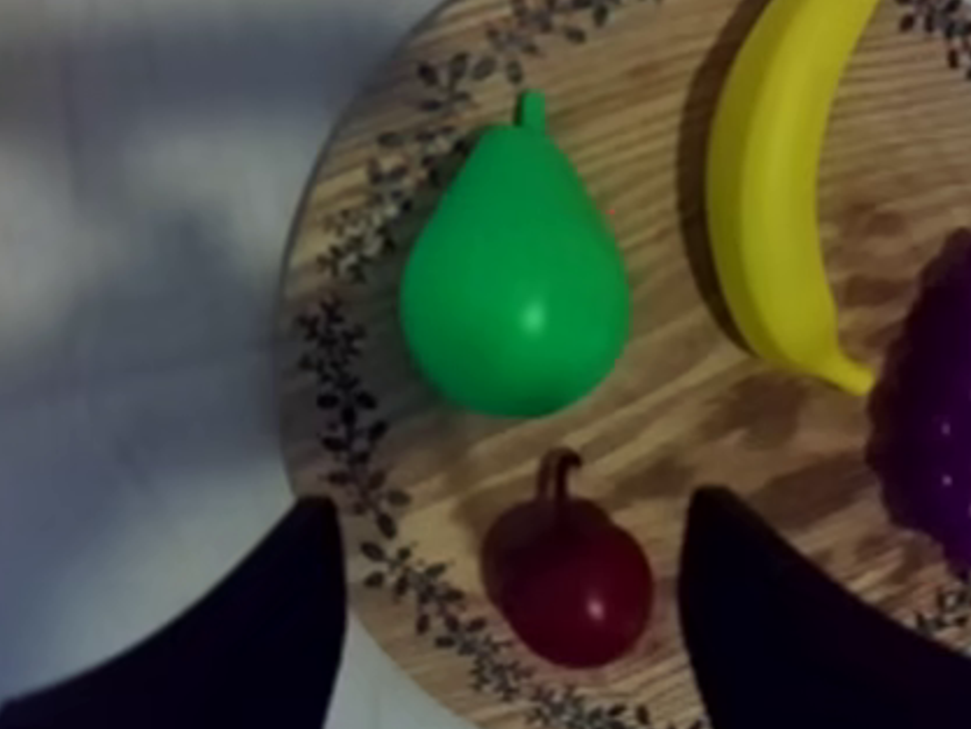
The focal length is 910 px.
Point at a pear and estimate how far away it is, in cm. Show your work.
Location: (515, 278)
Opposite edges: (454, 181), (567, 403)
Size in pixels = sqrt((567 - 454)^2 + (403 - 181)^2) = 249 px
True size: about 7.4 cm
Depth = focal length * true size / size in pixels = 910 * 7.4 / 249 = 27.0 cm
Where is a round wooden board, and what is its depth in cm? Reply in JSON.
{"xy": [604, 22], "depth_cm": 29.0}
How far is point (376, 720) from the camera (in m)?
0.331
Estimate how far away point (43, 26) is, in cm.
27.8
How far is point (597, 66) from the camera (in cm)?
29.1
